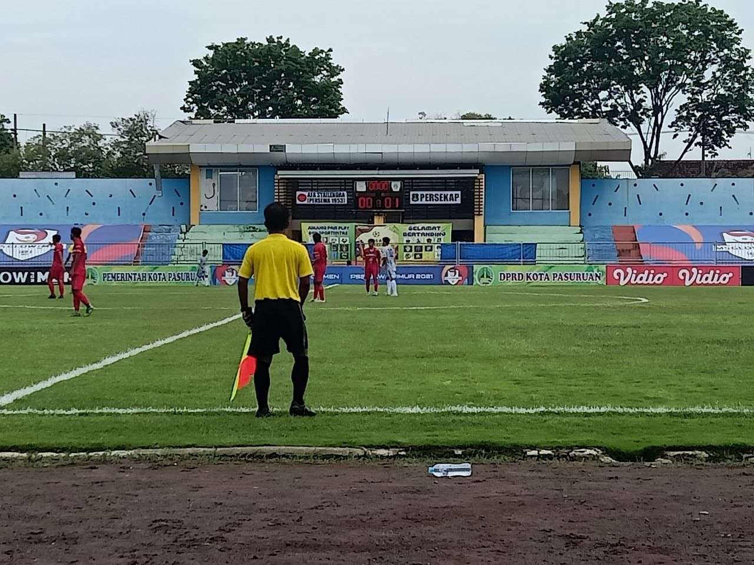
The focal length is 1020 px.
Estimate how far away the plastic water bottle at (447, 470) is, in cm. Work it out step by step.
Endpoints: (427, 471), (472, 469)
Actual size ≈ 29.4 cm
Size in the image = sqrt((472 - 427)^2 + (471 - 469)^2) = 45 px
Depth = focal length * actual size / size in the image = 1020 * 29.4 / 45 = 666.4 cm
